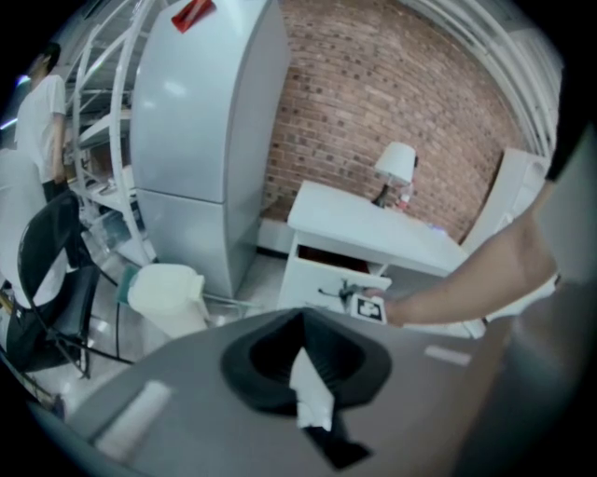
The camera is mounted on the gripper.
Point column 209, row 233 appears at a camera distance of 49 cm.
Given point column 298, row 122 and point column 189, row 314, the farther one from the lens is point column 298, row 122.
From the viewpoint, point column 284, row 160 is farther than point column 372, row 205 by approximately 15 cm.
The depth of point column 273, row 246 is 122 cm.
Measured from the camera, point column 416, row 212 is 96 cm away.
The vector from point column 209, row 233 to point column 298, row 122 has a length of 82 cm.
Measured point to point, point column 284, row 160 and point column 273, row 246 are 70 cm apart.
